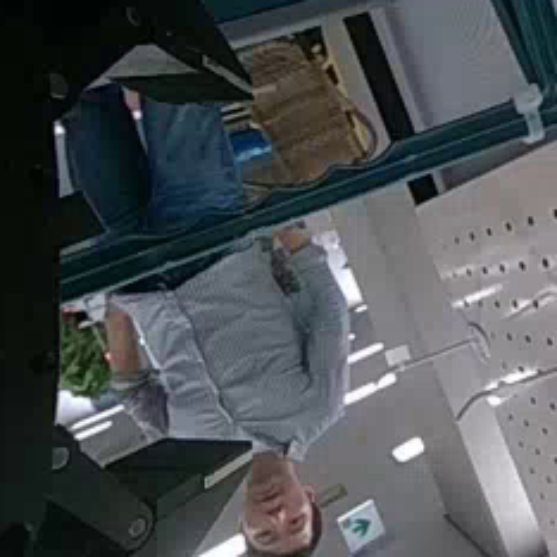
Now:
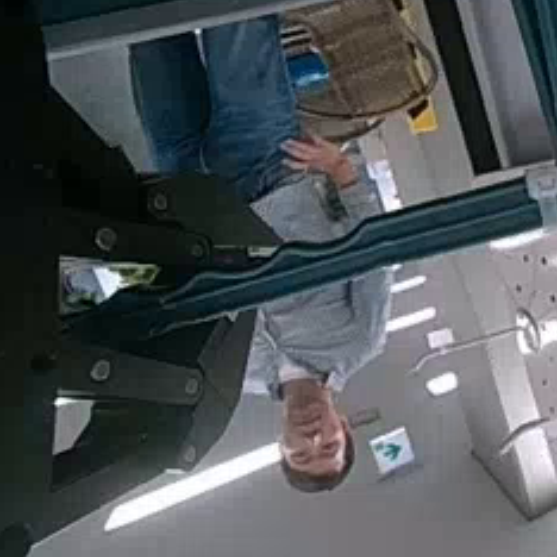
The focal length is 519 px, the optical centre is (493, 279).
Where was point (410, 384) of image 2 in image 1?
[374, 453]
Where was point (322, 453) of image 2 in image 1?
[289, 529]
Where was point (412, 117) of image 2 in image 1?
hidden
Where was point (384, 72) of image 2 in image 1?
[325, 142]
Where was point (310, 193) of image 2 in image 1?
[259, 261]
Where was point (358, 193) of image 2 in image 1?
[308, 257]
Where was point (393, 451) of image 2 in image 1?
[362, 526]
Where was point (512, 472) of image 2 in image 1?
[491, 534]
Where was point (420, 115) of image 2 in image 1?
hidden
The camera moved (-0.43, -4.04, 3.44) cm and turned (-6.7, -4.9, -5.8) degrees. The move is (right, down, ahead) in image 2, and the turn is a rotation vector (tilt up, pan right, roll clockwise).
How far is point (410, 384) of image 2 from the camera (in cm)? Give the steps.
In image 1: (374, 453)
Lens distortion: small
Corrected for the turn = (374, 453) rotated by (6.7, 4.9, 5.8) degrees = (410, 376)
Parallax in y = 376 - 384 = -8 px, too small to triangulate
Depth by eye ≈ 347.1 cm
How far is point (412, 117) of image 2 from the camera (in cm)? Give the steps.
In image 1: hidden, so can't triangulate
Depth by eye ≈ 216.8 cm
